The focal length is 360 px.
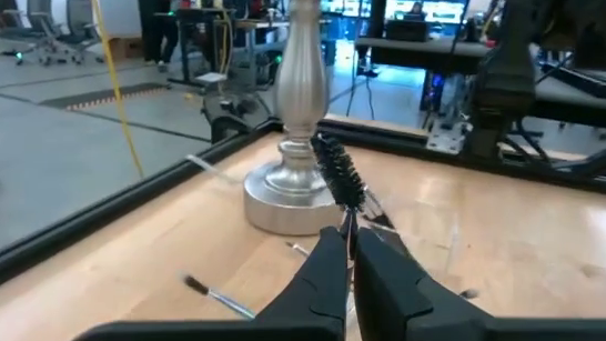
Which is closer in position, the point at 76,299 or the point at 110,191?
the point at 76,299

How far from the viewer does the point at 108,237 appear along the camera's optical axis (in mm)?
360

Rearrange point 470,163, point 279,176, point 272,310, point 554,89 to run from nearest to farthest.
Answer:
1. point 272,310
2. point 279,176
3. point 470,163
4. point 554,89

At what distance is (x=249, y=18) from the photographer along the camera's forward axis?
16.230ft

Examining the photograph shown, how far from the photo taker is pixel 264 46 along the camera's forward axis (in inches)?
204.20

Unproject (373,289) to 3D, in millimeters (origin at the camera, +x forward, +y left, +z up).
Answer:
(76, -15, -25)

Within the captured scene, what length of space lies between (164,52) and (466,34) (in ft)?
16.892

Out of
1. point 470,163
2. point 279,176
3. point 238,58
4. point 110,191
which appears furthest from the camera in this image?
point 238,58

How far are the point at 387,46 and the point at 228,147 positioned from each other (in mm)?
665

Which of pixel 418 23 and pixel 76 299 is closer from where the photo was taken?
pixel 76 299

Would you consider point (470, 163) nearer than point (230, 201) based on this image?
No

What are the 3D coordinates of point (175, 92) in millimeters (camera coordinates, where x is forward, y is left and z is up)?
(4781, 1669, 1020)

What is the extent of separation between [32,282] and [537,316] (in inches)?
16.48

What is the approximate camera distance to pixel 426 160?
0.596m

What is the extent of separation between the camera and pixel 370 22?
1053 mm

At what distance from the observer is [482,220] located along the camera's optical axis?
1.389 feet

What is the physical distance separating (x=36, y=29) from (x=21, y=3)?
34.6 cm

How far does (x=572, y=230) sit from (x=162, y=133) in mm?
3345

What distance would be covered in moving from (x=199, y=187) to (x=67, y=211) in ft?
6.424

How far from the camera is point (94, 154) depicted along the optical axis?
2762 mm

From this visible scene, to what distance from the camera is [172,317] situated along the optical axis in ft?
0.890

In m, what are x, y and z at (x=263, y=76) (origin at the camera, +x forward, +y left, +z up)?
(5.274, 0.570, 1.369)

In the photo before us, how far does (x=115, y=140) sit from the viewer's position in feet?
10.140
